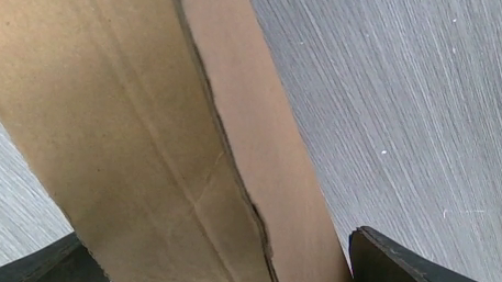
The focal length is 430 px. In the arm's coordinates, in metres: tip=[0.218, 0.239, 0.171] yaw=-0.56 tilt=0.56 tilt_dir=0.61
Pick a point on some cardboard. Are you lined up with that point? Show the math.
Cardboard: pixel (51, 7)
Going straight down, the gripper lands at: (231, 231)
Error right in the picture ≈ -0.042 m
Error up in the picture ≈ 0.071 m
Picture right, in the arm's axes = (cos(yaw), sin(yaw)) = (cos(-0.56), sin(-0.56)) = (0.847, -0.531)
Picture up, in the arm's axes = (-sin(yaw), cos(yaw)) = (0.531, 0.847)
Move = error right × picture right + error up × picture up = -0.042 × (0.847, -0.531) + 0.071 × (0.531, 0.847) = (0.002, 0.082) m
New position = tip + move = (0.218, 0.239) + (0.002, 0.082) = (0.220, 0.321) m
Distance to move = √(0.002² + 0.082²) = 0.082 m
Lined up (within 0.02 m)? 0.082 ≥ 0.02, so no
